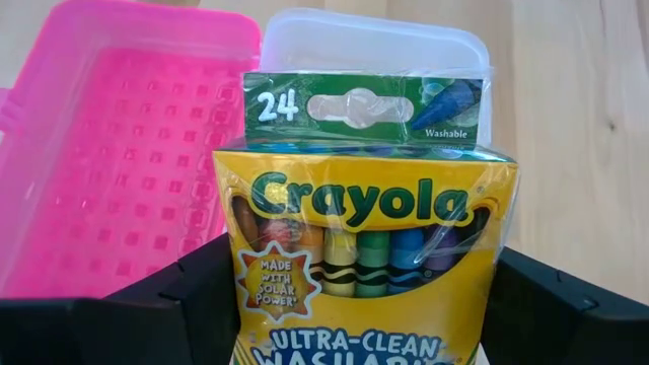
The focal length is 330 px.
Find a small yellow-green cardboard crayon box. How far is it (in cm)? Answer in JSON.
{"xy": [368, 196], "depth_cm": 7.6}
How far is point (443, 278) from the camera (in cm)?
8.1
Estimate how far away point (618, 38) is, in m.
0.242
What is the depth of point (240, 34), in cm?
20.5
